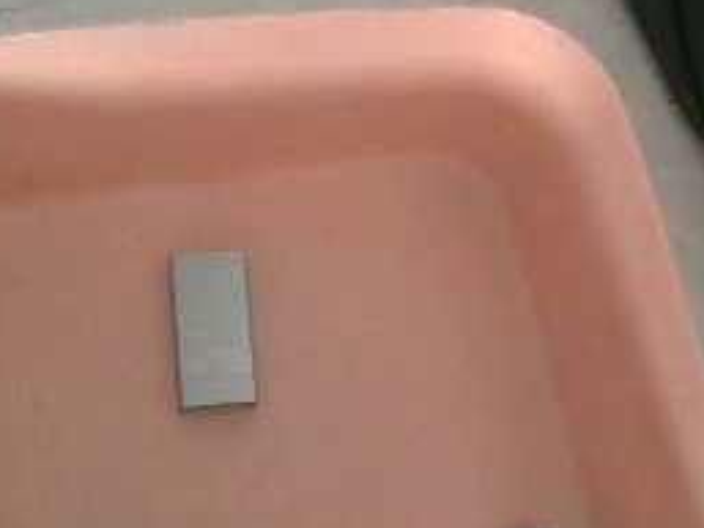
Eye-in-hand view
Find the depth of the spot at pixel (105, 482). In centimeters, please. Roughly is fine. about 18 cm
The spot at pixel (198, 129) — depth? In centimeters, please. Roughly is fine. about 18 cm
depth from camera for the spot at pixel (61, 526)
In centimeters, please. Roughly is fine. about 18 cm
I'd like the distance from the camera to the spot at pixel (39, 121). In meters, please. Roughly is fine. about 0.17 m
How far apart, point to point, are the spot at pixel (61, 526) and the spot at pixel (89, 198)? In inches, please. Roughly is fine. about 2 in
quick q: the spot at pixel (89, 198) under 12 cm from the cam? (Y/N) N
